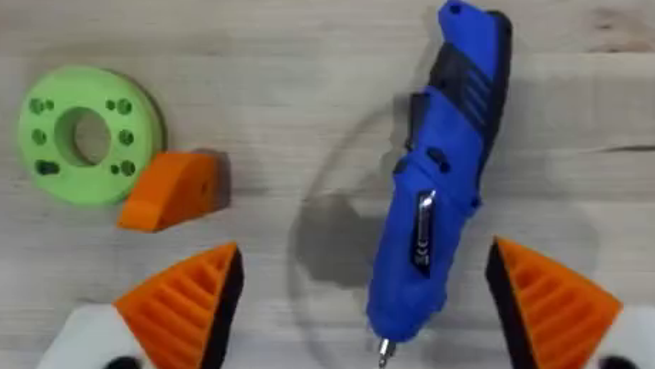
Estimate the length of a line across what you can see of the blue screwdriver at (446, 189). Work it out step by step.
Actual size ≈ 5.2 cm
Opposite edges: (393, 177), (479, 197)
Size in pixels = sqrt((479 - 393)^2 + (197 - 177)^2) = 88 px
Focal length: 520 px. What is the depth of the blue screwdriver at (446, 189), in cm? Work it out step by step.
Depth = focal length * actual size / size in pixels = 520 * 5.2 / 88 = 30.7 cm
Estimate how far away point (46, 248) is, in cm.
36.5
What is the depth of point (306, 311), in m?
0.360
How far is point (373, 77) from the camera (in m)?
0.333
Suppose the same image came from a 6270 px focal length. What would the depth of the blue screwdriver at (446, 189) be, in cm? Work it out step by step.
Depth = focal length * actual size / size in pixels = 6270 * 5.2 / 88 = 370.5 cm
